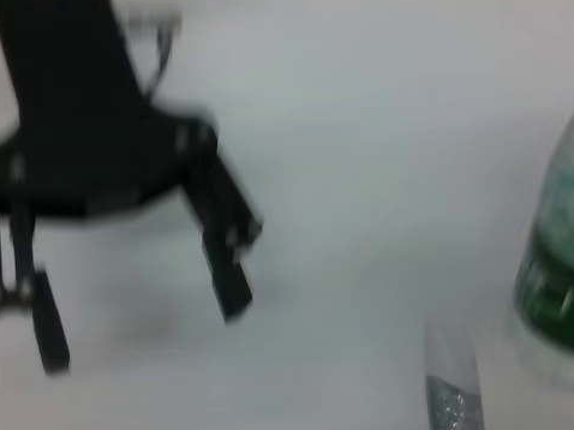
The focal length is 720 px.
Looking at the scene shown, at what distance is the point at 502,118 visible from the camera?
0.448 meters

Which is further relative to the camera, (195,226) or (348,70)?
(348,70)

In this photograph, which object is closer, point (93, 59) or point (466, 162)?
point (93, 59)

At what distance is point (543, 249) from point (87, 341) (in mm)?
220

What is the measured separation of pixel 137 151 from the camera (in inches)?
10.37

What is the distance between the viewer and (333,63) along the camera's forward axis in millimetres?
495

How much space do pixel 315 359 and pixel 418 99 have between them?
0.651ft

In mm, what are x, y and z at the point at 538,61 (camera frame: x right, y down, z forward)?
(165, -100, 480)

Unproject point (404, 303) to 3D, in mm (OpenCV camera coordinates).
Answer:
(59, 45, 366)

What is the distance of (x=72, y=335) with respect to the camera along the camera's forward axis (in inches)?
14.43

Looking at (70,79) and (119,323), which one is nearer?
(70,79)

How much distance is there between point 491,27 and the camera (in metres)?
0.507

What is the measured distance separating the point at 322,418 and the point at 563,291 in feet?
0.391

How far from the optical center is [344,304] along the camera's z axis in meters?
0.368

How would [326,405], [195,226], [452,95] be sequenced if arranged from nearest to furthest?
[326,405], [195,226], [452,95]

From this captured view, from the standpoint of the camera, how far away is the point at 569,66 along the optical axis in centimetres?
47.5

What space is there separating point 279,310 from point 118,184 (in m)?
0.139

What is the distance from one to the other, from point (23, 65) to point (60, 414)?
6.27 inches

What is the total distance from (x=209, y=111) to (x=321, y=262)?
0.465 ft

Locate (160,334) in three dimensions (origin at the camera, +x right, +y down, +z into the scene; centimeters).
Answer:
(-6.3, 6.0, 36.4)

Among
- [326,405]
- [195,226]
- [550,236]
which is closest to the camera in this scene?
[550,236]

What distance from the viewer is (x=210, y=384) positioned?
13.51 inches

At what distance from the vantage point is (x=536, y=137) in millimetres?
436
